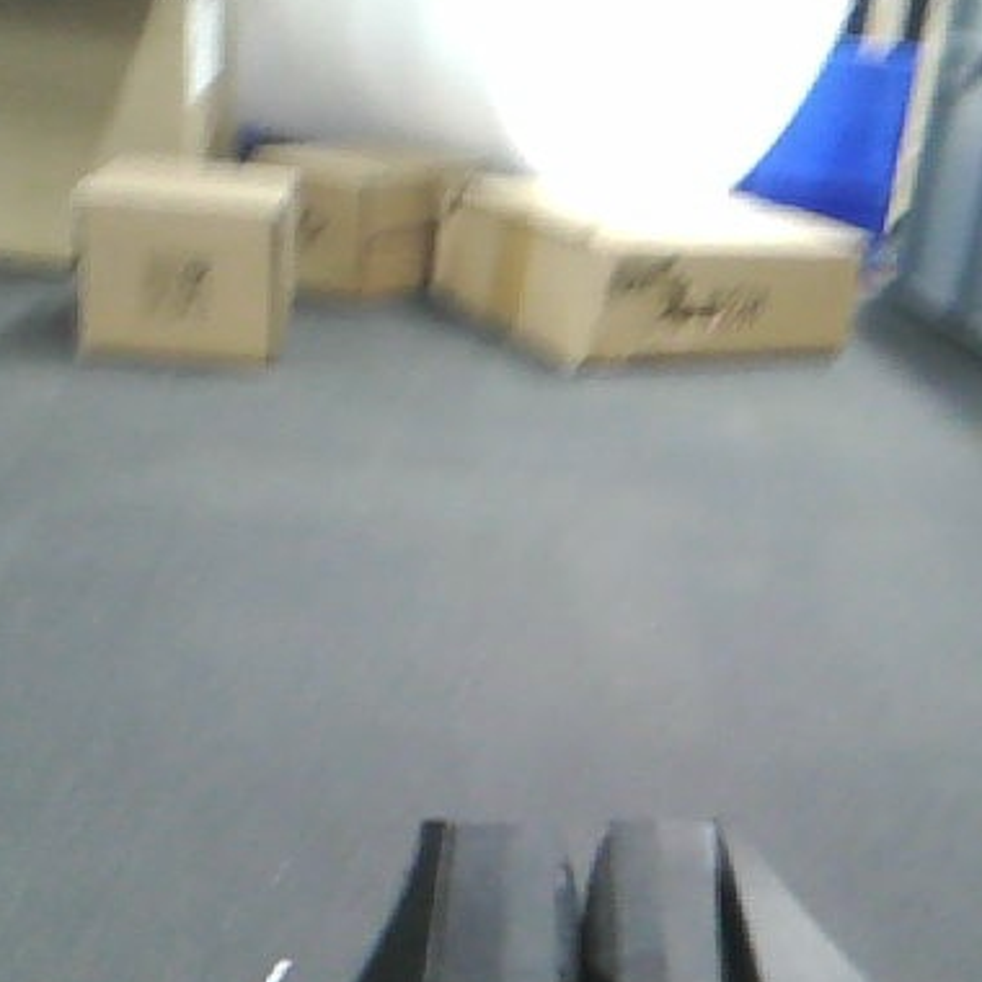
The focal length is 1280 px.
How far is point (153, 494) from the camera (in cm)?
60.7
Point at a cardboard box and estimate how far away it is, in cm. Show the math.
Location: (187, 241)
Opposite edges: (81, 254), (293, 263)
Size in the image = sqrt((293 - 81)^2 + (263 - 254)^2) = 212 px
True size ≈ 12.3 cm
Depth = focal length * true size / size in the image = 1280 * 12.3 / 212 = 74.3 cm
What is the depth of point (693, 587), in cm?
56.8
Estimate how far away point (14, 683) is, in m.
0.442
